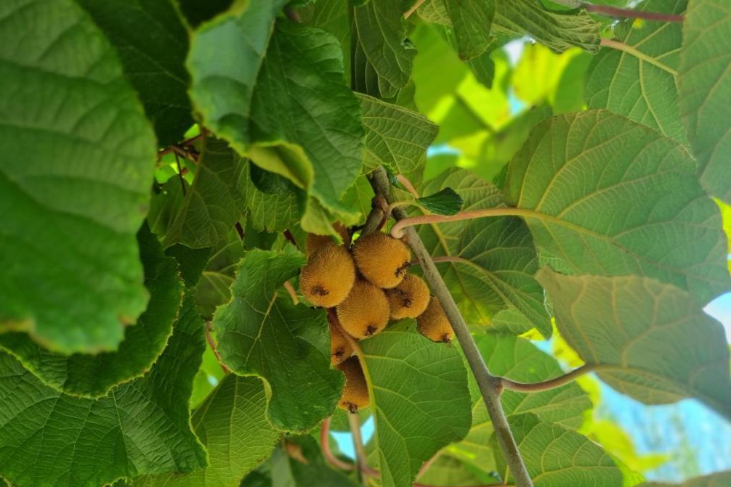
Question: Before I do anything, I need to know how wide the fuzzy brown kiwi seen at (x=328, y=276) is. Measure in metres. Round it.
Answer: approximately 0.04 metres

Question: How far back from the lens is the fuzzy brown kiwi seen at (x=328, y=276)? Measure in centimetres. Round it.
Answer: approximately 94 centimetres

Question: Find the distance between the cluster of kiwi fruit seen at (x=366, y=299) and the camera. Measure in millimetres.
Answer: approximately 964 millimetres

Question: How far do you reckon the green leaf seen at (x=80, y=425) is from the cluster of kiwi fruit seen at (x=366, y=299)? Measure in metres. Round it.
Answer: approximately 0.25 metres

